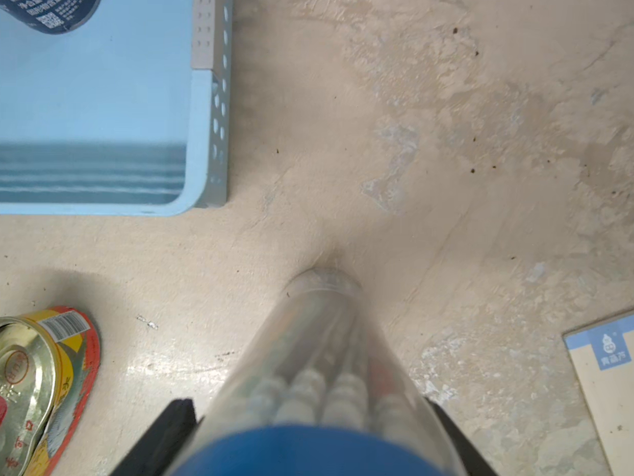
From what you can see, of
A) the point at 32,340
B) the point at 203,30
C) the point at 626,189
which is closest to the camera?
the point at 203,30

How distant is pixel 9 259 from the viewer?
9.86 inches

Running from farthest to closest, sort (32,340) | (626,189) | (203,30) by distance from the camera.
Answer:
(626,189)
(32,340)
(203,30)

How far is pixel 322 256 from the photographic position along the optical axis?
24.4cm

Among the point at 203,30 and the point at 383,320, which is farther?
the point at 383,320

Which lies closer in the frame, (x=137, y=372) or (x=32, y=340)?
(x=32, y=340)

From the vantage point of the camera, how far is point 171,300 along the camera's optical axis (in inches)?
9.73

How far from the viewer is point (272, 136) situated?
9.64 inches

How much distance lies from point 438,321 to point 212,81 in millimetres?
199

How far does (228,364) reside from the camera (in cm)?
24.6

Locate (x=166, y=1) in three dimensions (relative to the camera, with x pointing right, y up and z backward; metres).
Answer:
(-0.113, 0.164, -0.247)

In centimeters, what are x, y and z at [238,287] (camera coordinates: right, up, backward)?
(-5.6, -3.3, -24.6)

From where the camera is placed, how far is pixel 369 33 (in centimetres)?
24.2

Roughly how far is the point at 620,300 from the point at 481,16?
204 mm

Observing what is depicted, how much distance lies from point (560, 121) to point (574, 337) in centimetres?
13.7

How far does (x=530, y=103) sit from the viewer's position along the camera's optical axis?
0.240m

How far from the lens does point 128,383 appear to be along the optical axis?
0.813 ft

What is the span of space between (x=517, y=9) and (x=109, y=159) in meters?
0.308

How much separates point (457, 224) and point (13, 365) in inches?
11.76

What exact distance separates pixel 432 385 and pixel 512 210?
125 mm

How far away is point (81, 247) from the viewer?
249 mm

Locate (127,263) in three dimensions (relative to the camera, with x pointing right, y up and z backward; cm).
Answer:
(-14.0, -1.7, -24.8)
